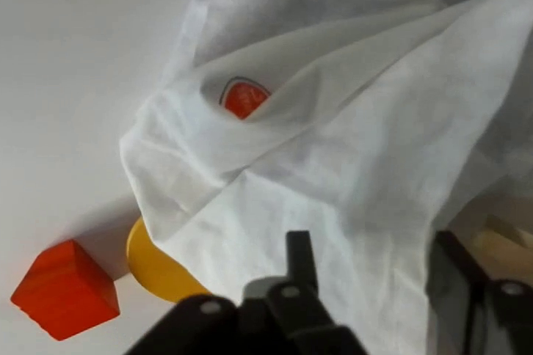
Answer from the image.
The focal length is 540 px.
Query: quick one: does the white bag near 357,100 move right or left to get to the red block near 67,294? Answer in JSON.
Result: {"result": "left"}
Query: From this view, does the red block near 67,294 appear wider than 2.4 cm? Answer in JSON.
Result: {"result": true}
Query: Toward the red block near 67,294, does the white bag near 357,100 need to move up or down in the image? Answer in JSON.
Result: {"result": "down"}
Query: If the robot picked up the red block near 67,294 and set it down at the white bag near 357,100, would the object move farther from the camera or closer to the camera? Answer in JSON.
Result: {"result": "closer"}
